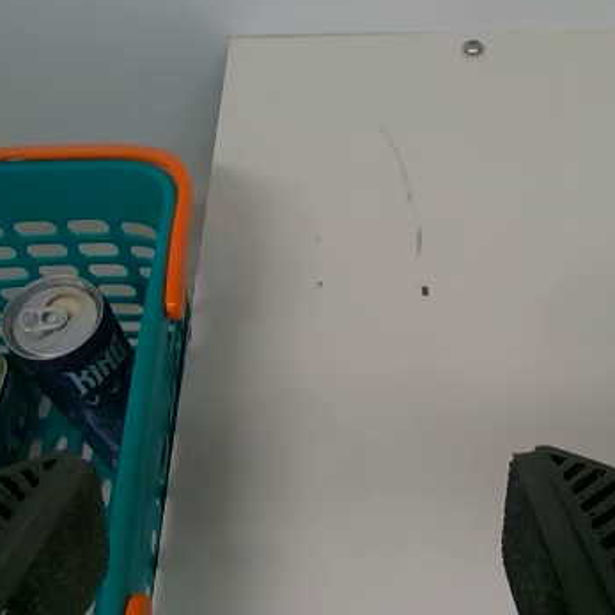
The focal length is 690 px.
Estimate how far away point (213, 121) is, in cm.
54.6
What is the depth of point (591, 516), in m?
0.099
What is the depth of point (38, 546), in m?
0.092
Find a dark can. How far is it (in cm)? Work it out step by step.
Pixel: (61, 328)
Edge pixels: (46, 395), (123, 333)
Span in the image = sqrt((123 - 46)^2 + (395 - 333)^2) = 99 px
Actual span ≈ 5.5 cm
Depth = focal length * actual span / span in the image = 690 * 5.5 / 99 = 38.3 cm
